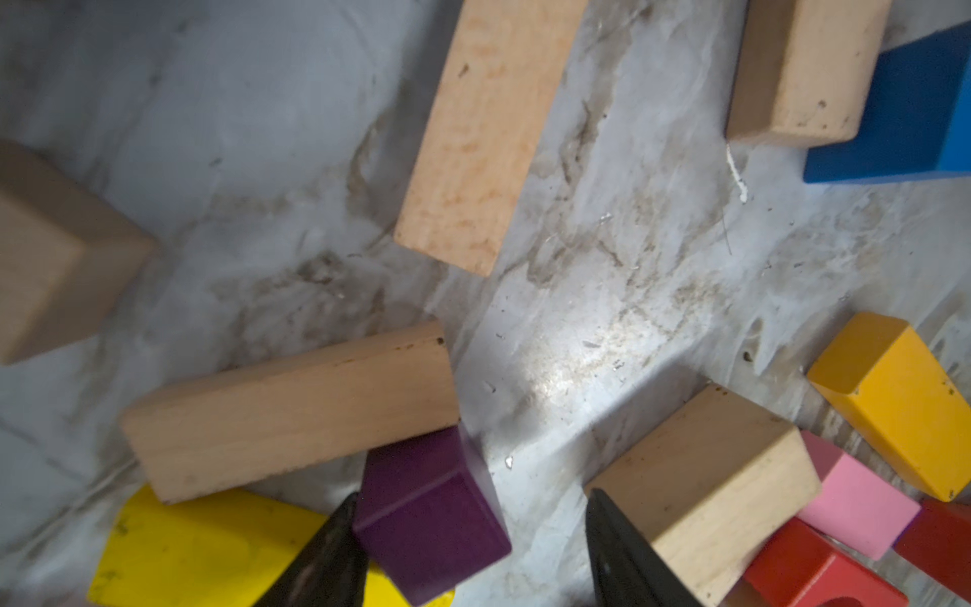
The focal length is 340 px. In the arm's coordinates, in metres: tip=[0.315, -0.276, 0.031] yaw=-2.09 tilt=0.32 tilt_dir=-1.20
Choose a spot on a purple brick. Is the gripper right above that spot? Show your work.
Purple brick: pixel (431, 516)
Where the gripper would land: (481, 506)
Error right in the image ≈ -0.014 m
Error up in the image ≈ 0.013 m (measured in the arm's xy plane; from this camera angle, the point appears below the landing spot)
Image right, in the arm's axes = (cos(yaw), sin(yaw)) = (cos(-2.09), sin(-2.09)) = (-0.496, -0.868)
Image up, in the arm's axes = (-sin(yaw), cos(yaw)) = (0.868, -0.496)
Move = error right × image right + error up × image up = -0.014 × (-0.496, -0.868) + 0.013 × (0.868, -0.496) = (0.018, 0.006) m
New position = tip + move = (0.315, -0.276) + (0.018, 0.006) = (0.333, -0.270) m
Distance to move = √(0.018² + 0.006²) = 0.019 m
Lined up (within 0.02 m)? 0.019 < 0.02, so yes
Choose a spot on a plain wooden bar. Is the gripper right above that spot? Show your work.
Plain wooden bar: pixel (293, 410)
Where the gripper would land: (481, 506)
Error right in the image ≈ -0.044 m
Error up in the image ≈ 0.033 m
Image right, in the arm's axes = (cos(yaw), sin(yaw)) = (cos(-2.09), sin(-2.09)) = (-0.496, -0.868)
Image up, in the arm's axes = (-sin(yaw), cos(yaw)) = (0.868, -0.496)
Move = error right × image right + error up × image up = -0.044 × (-0.496, -0.868) + 0.033 × (0.868, -0.496) = (0.050, 0.022) m
New position = tip + move = (0.315, -0.276) + (0.050, 0.022) = (0.365, -0.254) m
Distance to move = √(0.050² + 0.022²) = 0.055 m
Lined up (within 0.02 m)? 0.055 ≥ 0.02, so no
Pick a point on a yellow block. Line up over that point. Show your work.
Yellow block: pixel (211, 547)
Where the gripper would land: (481, 506)
Error right in the image ≈ -0.067 m
Error up in the image ≈ 0.001 m
Image right, in the arm's axes = (cos(yaw), sin(yaw)) = (cos(-2.09), sin(-2.09)) = (-0.496, -0.868)
Image up, in the arm's axes = (-sin(yaw), cos(yaw)) = (0.868, -0.496)
Move = error right × image right + error up × image up = -0.067 × (-0.496, -0.868) + 0.001 × (0.868, -0.496) = (0.034, 0.058) m
New position = tip + move = (0.315, -0.276) + (0.034, 0.058) = (0.349, -0.218) m
Distance to move = √(0.034² + 0.058²) = 0.067 m
Lined up before moving (within 0.02 m)? 0.067 ≥ 0.02, so no
